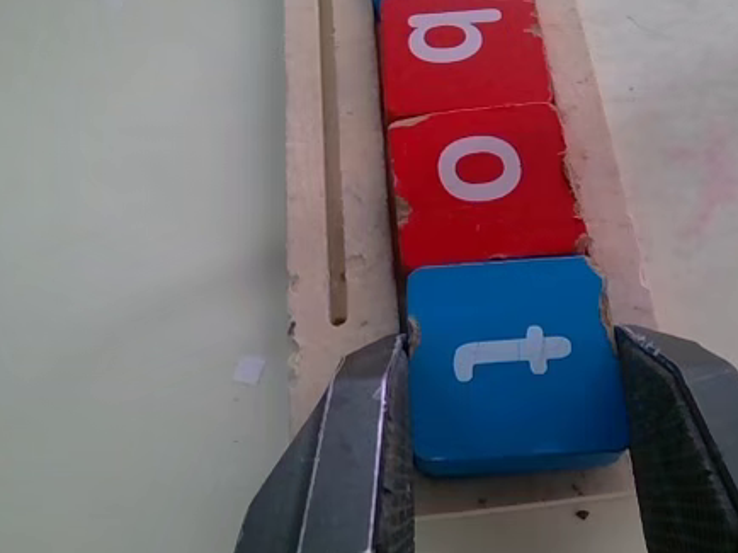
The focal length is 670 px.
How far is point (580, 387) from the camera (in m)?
0.095
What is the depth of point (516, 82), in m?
0.125
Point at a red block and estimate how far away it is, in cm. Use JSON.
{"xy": [461, 50], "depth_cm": 12.8}
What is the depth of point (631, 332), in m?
0.094
